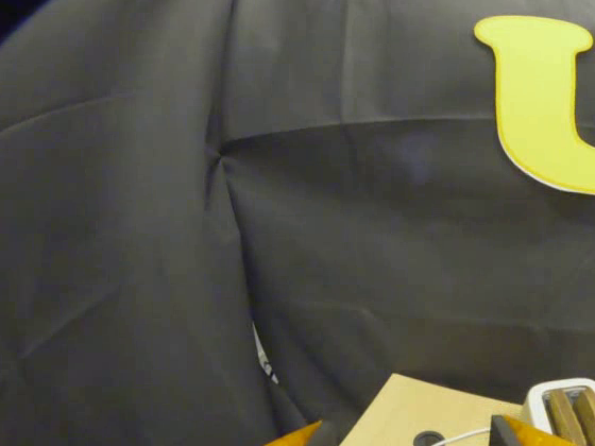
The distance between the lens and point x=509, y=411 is 45.4cm.
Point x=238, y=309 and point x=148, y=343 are 24.7cm apart.
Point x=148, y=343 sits 61.3cm from the camera.
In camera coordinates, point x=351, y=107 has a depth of 55.9cm.
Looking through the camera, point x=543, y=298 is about 43.6cm away.
